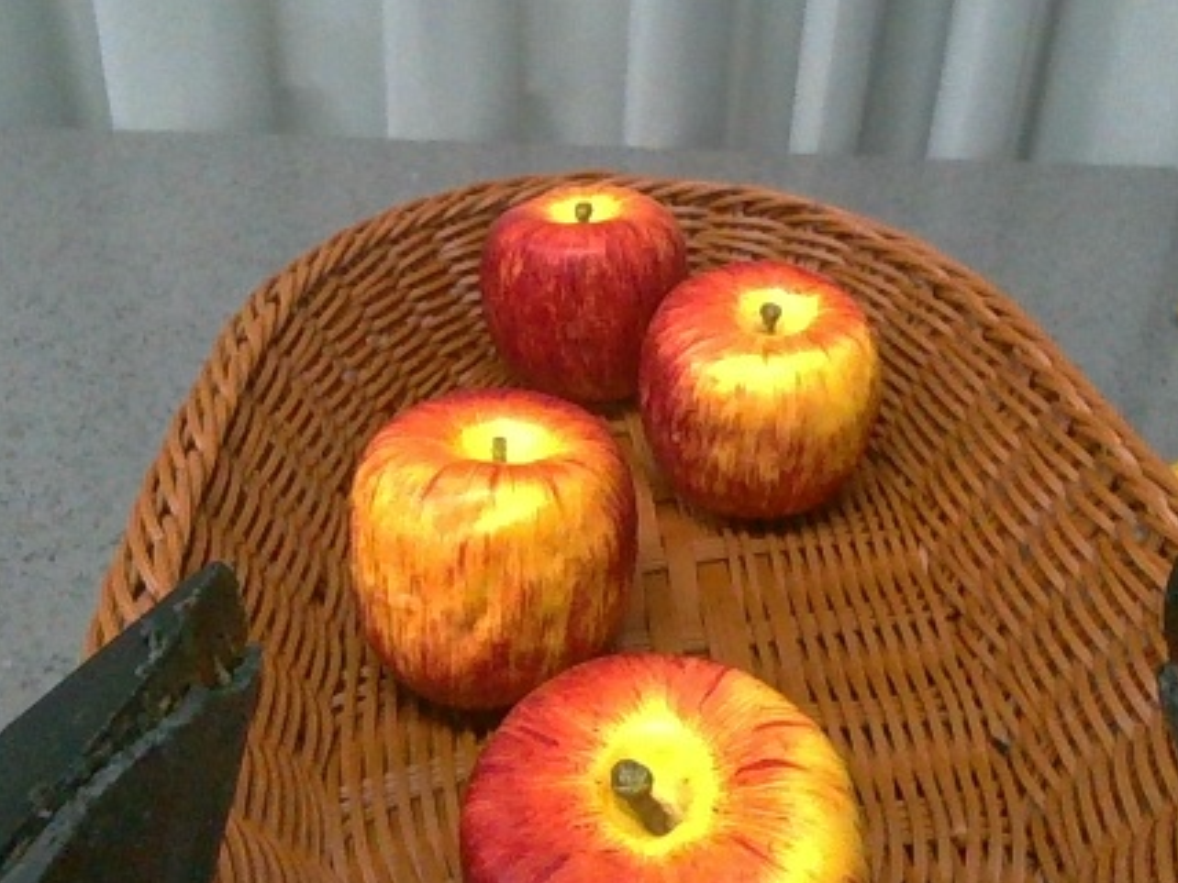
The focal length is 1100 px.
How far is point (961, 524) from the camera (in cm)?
31.1
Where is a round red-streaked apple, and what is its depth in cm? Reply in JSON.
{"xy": [661, 821], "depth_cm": 17.1}
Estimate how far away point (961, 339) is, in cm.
34.2
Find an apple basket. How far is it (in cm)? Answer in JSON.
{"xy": [961, 617], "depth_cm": 29.5}
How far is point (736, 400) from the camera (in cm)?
29.8
